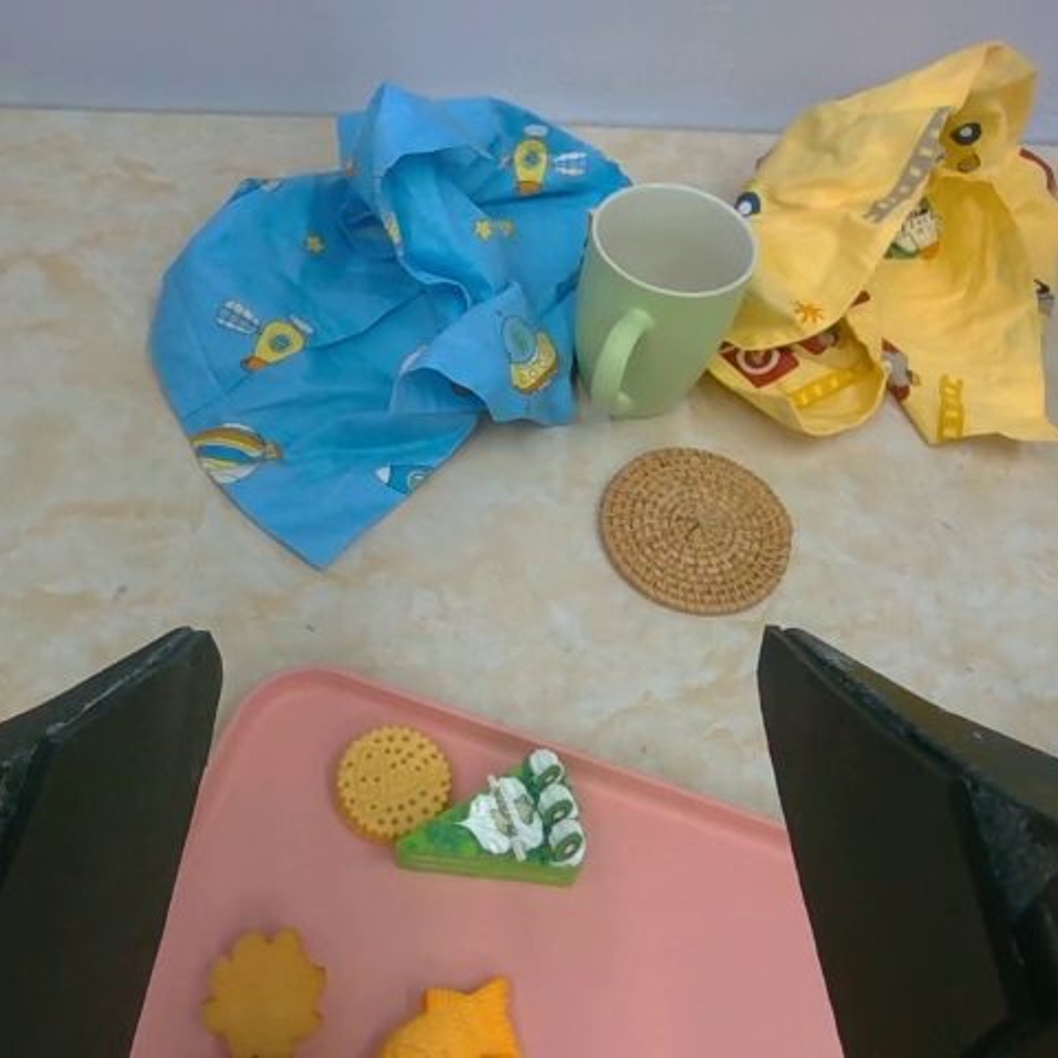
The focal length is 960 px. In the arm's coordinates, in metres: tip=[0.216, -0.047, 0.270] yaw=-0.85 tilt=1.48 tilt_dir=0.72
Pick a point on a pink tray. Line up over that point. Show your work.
Pink tray: at (660, 964)
Spot straight below the gripper: (429, 970)
Error right in the picture ~ 0.089 m
Error up in the picture ~ 0.004 m
Picture right, in the arm's axes = (cos(yaw), sin(yaw)) = (cos(-0.85), sin(-0.85)) = (0.660, -0.751)
Picture up, in the arm's axes = (-sin(yaw), cos(yaw)) = (0.751, 0.660)
Move = error right * picture right + error up * picture up = 0.089 * (0.660, -0.751) + 0.004 * (0.751, 0.660) = (0.062, -0.064) m
Target = tip + move = (0.216, -0.047) + (0.062, -0.064) = (0.278, -0.111) m
Distance to move = sqrt(0.062**2 + (-0.064)**2) = 0.089 m
Lined up already (within 0.02 m)? 0.089 >= 0.02, so no
